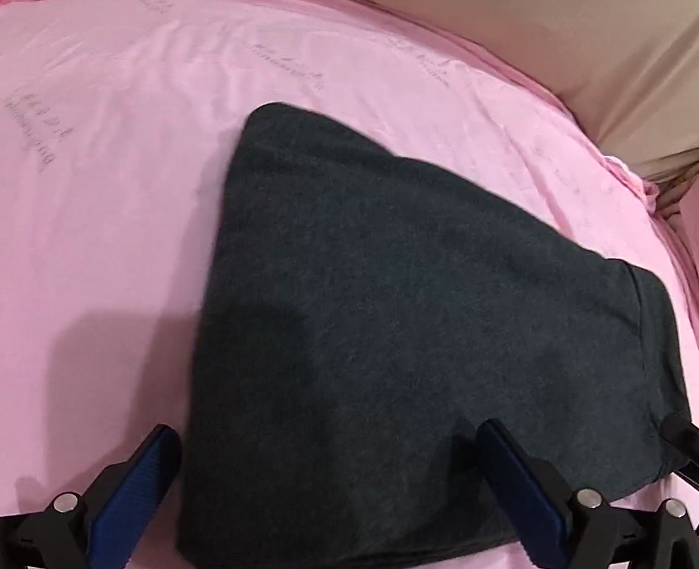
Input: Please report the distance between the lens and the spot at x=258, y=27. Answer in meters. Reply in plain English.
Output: The estimated depth of the spot at x=258, y=27 from the camera is 0.323 m.
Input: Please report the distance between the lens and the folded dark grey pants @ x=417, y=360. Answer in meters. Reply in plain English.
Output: The estimated depth of the folded dark grey pants @ x=417, y=360 from the camera is 0.131 m.
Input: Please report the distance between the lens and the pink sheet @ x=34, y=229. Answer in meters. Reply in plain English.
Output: The estimated depth of the pink sheet @ x=34, y=229 from the camera is 0.120 m.
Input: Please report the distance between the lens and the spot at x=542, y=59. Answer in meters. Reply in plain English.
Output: The estimated depth of the spot at x=542, y=59 from the camera is 0.443 m.
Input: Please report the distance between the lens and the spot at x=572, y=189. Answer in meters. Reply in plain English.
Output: The estimated depth of the spot at x=572, y=189 from the camera is 0.399 m.
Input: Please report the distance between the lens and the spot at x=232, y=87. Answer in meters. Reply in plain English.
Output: The estimated depth of the spot at x=232, y=87 from the camera is 0.231 m.
